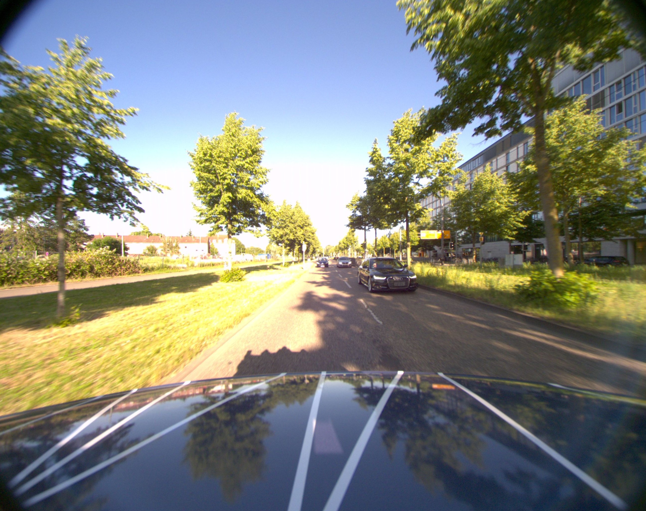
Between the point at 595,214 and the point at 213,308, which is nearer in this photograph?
the point at 213,308

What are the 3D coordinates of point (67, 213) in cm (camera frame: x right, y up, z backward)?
(-701, 120, -619)

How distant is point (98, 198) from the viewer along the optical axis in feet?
21.4

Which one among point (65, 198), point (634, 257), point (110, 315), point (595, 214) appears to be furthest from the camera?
point (634, 257)

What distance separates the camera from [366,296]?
931 cm

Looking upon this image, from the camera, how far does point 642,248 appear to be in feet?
107

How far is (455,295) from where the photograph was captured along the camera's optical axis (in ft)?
26.1

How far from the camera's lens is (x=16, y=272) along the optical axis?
12.2 metres

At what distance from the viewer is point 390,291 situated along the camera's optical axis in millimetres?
10480

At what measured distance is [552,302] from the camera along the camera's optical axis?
5175mm

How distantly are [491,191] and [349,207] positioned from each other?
13.9 meters

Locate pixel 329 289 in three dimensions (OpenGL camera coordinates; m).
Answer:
(0.26, -1.63, -11.92)

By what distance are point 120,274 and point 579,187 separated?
33893mm

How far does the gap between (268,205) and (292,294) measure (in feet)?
27.9

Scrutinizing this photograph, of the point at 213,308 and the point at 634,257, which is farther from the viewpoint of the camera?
the point at 634,257

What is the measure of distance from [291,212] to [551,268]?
30911 millimetres

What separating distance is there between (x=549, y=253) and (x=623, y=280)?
11413 mm

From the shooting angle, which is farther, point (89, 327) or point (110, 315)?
point (110, 315)

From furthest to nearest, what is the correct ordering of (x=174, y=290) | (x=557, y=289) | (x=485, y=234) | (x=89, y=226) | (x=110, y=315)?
(x=89, y=226), (x=485, y=234), (x=174, y=290), (x=110, y=315), (x=557, y=289)

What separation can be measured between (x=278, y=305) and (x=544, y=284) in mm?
7351

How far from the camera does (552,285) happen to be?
5.23 meters

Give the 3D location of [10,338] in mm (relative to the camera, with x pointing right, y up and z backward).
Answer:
(-7031, -1800, -5087)

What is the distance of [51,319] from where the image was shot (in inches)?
255
